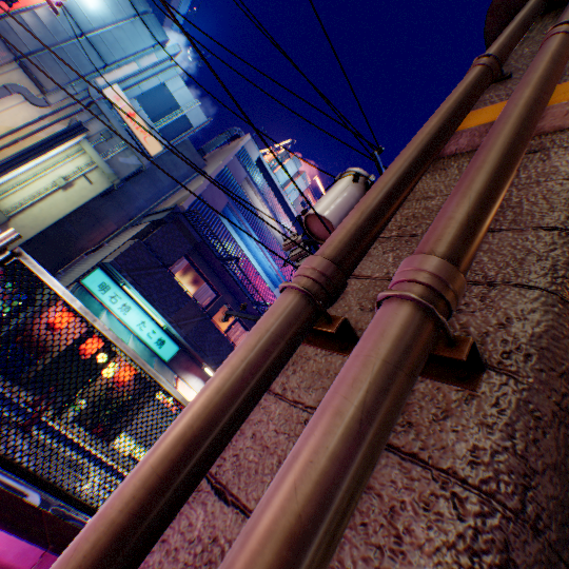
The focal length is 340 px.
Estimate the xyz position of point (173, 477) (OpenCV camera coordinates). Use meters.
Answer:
(-0.35, 0.60, 1.11)

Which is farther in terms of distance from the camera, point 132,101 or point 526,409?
point 132,101

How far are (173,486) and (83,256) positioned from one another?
49.1 feet

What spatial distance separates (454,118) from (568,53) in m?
0.86

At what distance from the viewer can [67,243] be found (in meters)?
15.1

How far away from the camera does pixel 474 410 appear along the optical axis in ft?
3.50

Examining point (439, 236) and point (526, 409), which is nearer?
point (526, 409)

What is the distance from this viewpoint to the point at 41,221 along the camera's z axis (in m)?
12.4

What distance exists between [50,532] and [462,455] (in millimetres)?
3027

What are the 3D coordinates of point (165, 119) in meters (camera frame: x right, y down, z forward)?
(-5.26, -7.38, 14.96)

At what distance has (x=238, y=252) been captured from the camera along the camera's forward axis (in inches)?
602

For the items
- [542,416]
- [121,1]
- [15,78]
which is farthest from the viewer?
[121,1]

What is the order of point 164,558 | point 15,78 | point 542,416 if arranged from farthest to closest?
point 15,78, point 164,558, point 542,416

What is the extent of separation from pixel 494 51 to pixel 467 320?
287 cm

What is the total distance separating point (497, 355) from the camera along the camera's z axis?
1.16 metres

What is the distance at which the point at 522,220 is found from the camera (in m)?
1.58

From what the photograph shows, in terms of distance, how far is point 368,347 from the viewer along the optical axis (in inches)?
39.3

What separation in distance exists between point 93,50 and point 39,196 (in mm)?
5870

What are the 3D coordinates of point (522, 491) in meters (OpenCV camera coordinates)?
(0.65, 0.57, 0.92)

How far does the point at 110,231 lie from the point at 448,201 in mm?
17371

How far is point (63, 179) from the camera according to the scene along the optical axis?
12.6m

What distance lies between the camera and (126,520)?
105cm
